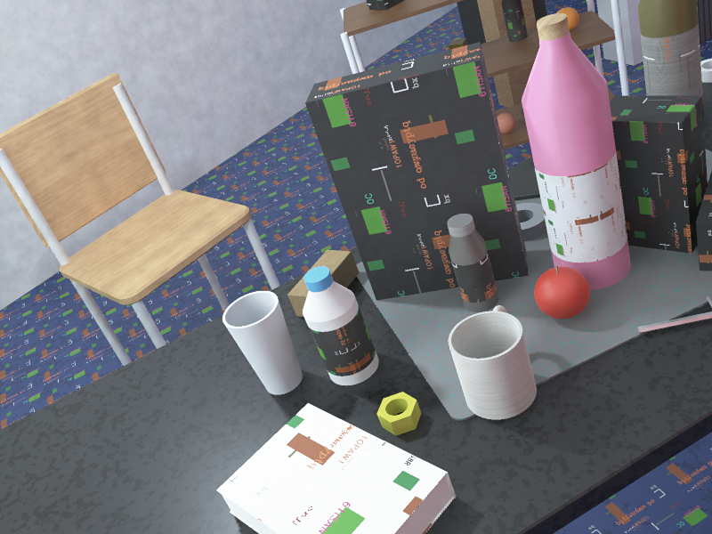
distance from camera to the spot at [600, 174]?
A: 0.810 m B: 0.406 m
A
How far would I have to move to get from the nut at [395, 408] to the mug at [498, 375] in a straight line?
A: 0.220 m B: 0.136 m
B
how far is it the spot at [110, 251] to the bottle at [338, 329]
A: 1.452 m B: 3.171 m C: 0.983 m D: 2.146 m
A
